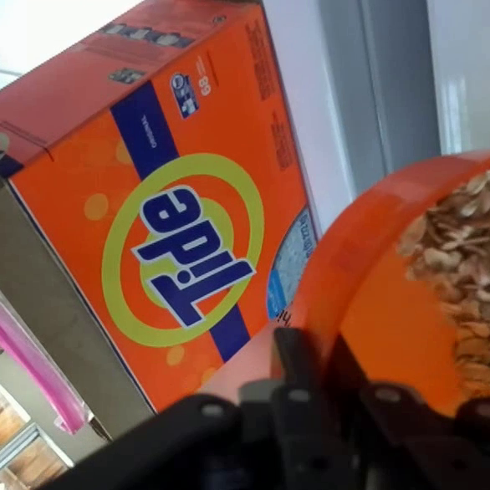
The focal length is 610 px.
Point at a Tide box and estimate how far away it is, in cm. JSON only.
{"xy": [130, 145], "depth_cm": 34.2}
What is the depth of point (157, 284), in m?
0.400
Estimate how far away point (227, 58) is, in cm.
35.9
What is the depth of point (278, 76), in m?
0.388
